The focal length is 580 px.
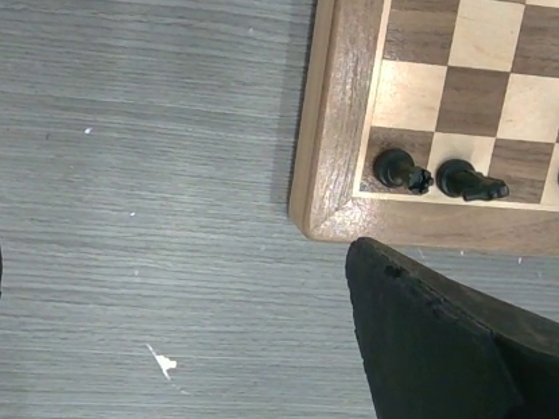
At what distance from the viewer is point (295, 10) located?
26.8 centimetres

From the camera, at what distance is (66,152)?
0.258 metres

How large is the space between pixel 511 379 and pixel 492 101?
0.218 m

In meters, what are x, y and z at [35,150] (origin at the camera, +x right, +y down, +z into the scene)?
(-0.112, -0.027, 0.254)

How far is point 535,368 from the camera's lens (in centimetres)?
7.7

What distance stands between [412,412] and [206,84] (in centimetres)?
18.9

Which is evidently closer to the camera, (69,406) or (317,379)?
(69,406)

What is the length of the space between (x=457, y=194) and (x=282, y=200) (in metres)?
0.079

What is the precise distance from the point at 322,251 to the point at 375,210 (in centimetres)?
4.1

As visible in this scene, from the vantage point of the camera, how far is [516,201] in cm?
29.8

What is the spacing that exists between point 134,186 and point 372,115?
114 millimetres

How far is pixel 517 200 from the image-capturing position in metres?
0.298

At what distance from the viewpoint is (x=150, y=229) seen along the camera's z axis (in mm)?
280

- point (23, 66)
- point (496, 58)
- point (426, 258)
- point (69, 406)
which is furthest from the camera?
point (426, 258)

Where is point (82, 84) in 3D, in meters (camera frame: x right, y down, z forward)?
(-0.089, -0.057, 0.251)

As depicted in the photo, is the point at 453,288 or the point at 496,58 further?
the point at 496,58

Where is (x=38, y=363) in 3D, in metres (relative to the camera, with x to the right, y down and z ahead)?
(-0.122, 0.078, 0.284)

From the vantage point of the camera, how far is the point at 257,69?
27.2 centimetres

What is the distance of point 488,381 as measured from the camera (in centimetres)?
8.8

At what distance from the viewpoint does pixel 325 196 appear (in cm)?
27.0

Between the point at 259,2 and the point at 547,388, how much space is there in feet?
0.734

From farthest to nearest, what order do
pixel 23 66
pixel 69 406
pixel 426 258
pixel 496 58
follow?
pixel 426 258, pixel 69 406, pixel 496 58, pixel 23 66

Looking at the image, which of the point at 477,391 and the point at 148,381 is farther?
the point at 148,381
